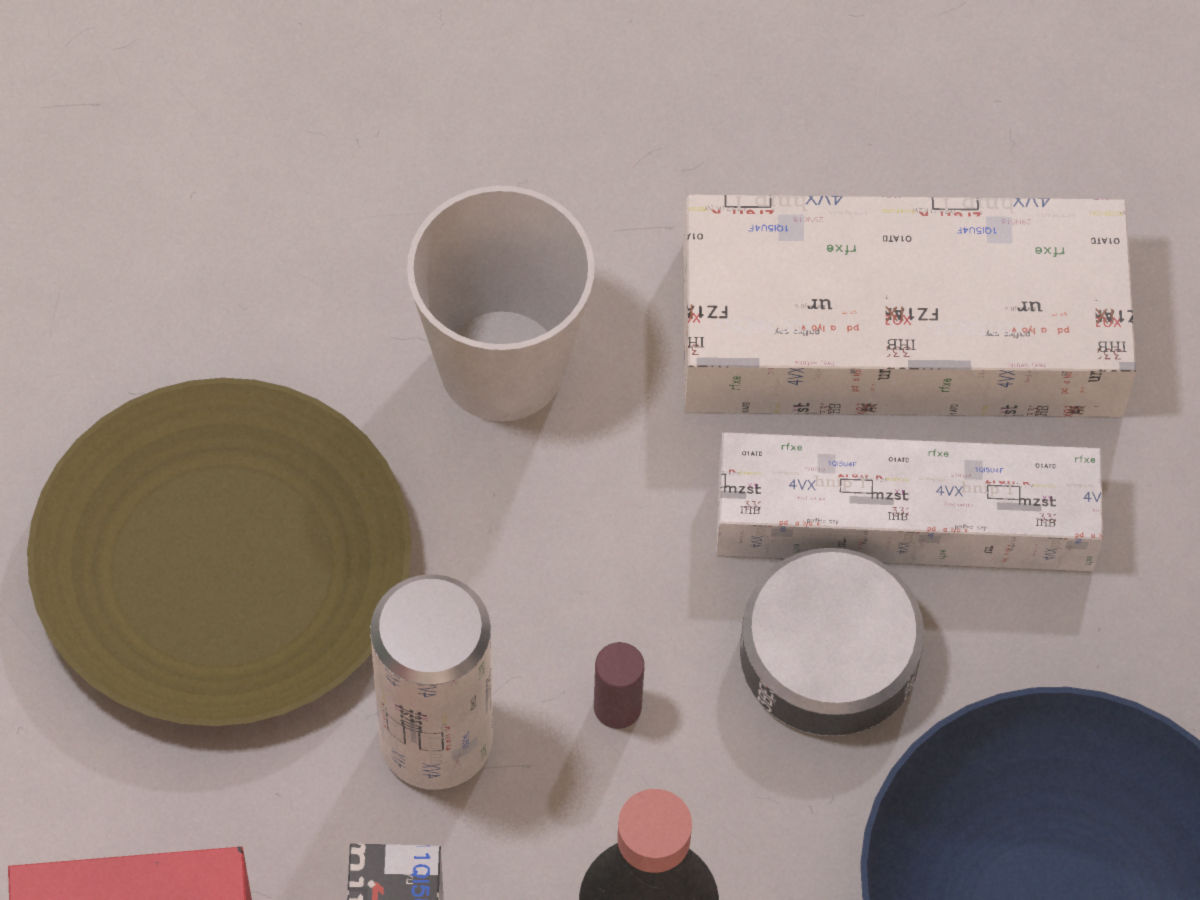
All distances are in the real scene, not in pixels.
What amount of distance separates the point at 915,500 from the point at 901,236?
0.449 feet

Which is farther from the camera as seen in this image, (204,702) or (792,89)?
(792,89)

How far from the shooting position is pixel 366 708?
76.60 inches

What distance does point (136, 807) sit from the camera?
6.305 feet

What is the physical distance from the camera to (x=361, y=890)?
1.736 m

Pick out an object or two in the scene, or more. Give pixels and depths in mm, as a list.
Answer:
- can (433, 681): 1810 mm

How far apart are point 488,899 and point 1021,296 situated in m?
0.389

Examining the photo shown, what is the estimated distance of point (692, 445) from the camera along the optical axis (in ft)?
6.593

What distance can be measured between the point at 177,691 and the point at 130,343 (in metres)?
0.194

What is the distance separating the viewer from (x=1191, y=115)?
2097 millimetres

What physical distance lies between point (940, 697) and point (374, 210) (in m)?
0.379

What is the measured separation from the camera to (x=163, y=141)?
6.825ft

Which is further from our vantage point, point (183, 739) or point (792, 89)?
point (792, 89)

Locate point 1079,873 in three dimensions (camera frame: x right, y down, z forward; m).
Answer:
(0.222, 0.196, 1.911)

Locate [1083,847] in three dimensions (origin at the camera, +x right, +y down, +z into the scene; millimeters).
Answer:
(224, 184, 1916)

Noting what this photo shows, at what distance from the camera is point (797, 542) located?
77.40 inches

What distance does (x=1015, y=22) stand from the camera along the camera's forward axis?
212.0 cm

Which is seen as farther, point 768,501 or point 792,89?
point 792,89
